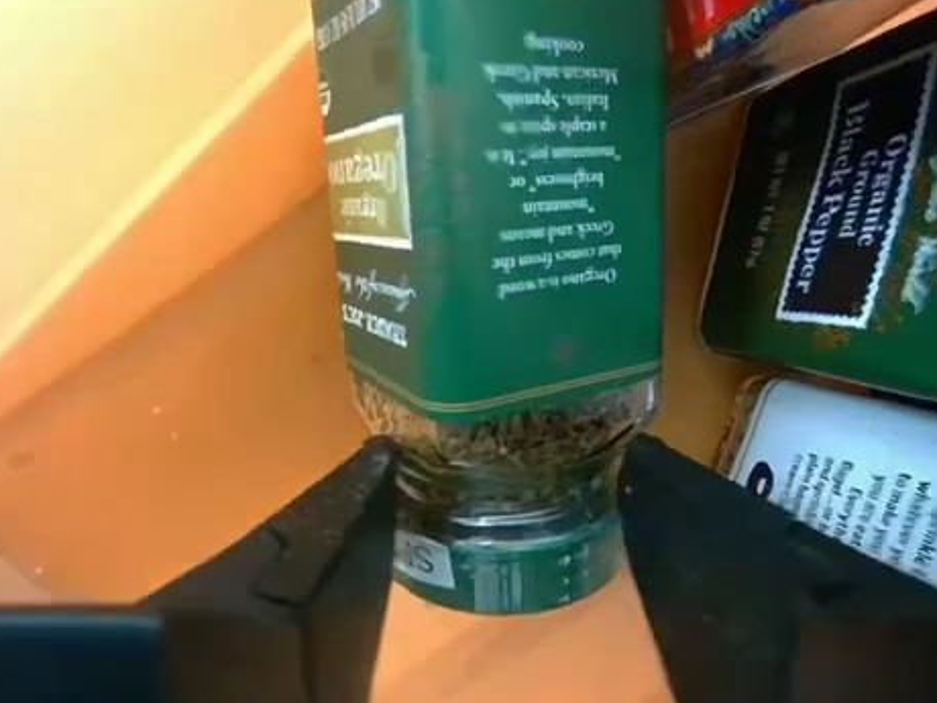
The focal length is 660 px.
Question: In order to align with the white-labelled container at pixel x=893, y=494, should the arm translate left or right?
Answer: right

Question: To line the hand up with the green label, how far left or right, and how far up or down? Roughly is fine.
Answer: left 1 centimetre, then up 4 centimetres

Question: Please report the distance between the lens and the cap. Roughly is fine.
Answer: 9 centimetres

